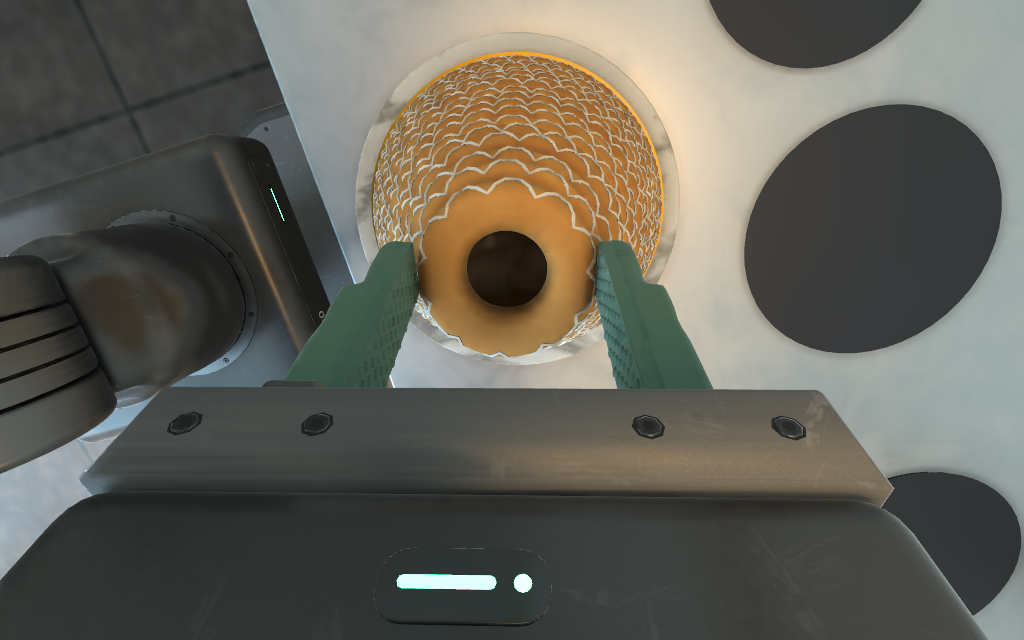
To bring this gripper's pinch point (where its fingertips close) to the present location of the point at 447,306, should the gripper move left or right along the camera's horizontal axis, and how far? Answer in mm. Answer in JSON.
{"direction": "left", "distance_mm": 20}

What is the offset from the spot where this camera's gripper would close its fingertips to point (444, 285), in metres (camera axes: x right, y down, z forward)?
(-0.020, 0.007, -0.006)

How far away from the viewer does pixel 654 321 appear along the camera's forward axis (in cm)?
11.6

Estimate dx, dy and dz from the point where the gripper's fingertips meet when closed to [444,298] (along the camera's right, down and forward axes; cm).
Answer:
(-2.1, 1.1, -0.5)

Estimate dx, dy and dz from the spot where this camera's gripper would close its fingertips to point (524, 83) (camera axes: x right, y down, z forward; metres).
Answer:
(0.009, -0.116, 0.105)

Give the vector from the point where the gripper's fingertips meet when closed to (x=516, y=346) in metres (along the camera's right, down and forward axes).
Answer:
(0.004, 0.027, -0.001)

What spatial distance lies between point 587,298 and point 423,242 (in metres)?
0.06

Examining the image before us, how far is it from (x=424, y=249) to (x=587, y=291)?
55 millimetres

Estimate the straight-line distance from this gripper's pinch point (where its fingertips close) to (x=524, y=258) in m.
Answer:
0.23

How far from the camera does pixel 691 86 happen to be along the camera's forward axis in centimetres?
39.4

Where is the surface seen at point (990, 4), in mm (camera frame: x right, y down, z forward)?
(376, -248, 371)

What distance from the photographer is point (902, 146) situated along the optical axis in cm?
39.9

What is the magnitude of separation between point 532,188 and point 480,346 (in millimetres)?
55

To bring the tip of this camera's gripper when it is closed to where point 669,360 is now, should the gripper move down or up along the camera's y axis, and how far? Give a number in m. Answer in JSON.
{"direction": "down", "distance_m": 0.027}

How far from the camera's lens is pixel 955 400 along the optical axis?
1.536 ft

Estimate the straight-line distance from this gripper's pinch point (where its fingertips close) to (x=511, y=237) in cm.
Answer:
23.2

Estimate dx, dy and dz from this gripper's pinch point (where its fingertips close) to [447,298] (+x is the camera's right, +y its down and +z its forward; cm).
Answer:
(-2.0, 1.1, -0.5)

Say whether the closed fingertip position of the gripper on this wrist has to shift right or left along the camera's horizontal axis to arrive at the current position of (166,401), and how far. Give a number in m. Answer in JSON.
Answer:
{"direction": "left", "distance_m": 0.055}

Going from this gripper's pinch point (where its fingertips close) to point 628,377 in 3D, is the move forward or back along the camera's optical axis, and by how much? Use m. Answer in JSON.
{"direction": "back", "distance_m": 0.053}

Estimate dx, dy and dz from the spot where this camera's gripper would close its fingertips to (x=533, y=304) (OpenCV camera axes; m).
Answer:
(0.009, 0.013, 0.000)
